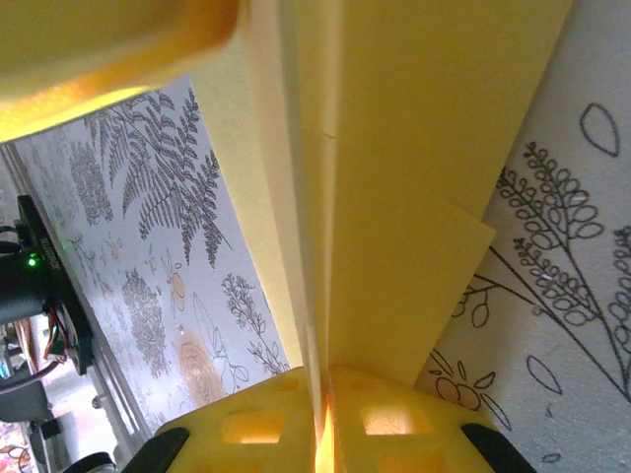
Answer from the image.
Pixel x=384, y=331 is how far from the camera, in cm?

7.8 cm

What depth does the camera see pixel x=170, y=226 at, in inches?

6.0 in

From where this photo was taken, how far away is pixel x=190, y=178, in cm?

13.1 cm

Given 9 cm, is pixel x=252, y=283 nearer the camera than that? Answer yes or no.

No

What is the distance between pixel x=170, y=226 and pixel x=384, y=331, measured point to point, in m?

0.106 m

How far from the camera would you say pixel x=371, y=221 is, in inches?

2.9 in

